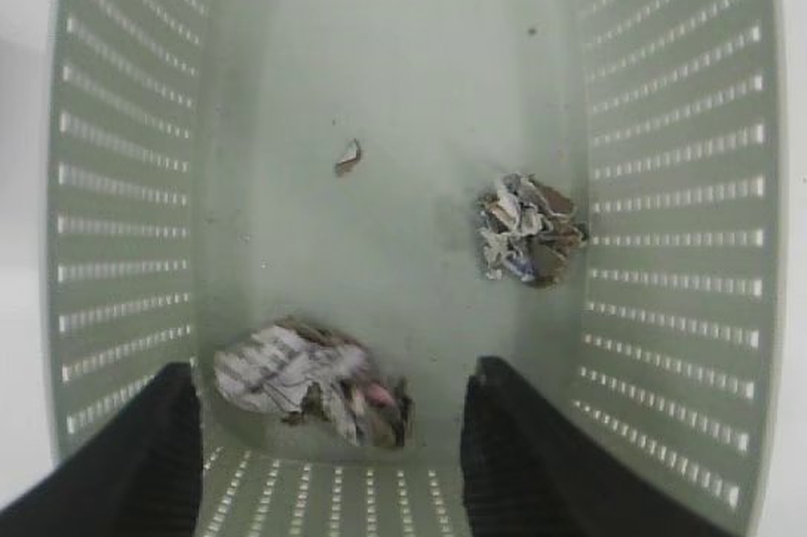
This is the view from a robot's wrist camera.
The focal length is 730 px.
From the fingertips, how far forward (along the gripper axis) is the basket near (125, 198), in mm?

85 millimeters

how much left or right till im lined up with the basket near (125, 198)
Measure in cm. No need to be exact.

5 centimeters left

